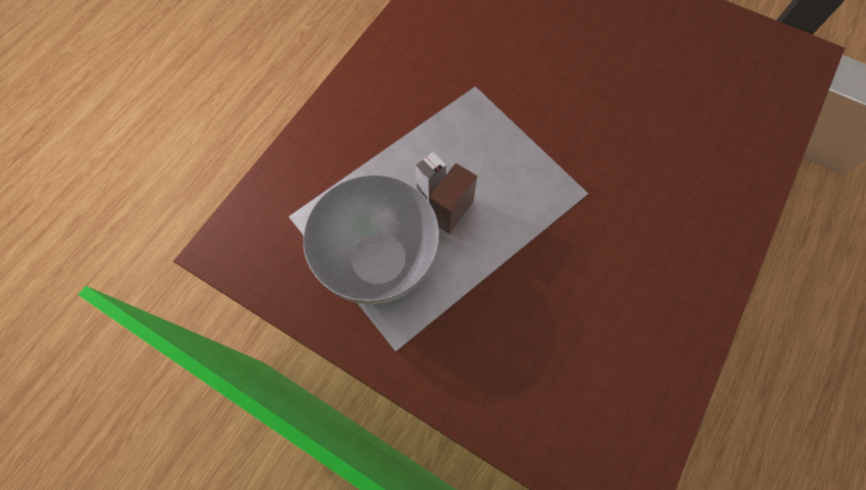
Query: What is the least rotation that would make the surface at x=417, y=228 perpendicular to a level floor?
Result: 37°
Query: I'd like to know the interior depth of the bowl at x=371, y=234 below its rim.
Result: 0.128 m
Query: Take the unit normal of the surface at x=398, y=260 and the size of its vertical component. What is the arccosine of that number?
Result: 1°
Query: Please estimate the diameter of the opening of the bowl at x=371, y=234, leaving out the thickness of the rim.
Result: 0.246 m
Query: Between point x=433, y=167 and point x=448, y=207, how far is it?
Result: 0.087 m
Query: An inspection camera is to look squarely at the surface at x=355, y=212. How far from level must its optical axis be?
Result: 36°
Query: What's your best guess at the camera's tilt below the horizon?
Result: 69°
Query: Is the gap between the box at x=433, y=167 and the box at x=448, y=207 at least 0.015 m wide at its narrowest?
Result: no
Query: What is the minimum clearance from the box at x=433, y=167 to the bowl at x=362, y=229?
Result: 0.035 m
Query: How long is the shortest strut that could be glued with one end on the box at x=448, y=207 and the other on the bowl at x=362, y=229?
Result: 0.011 m
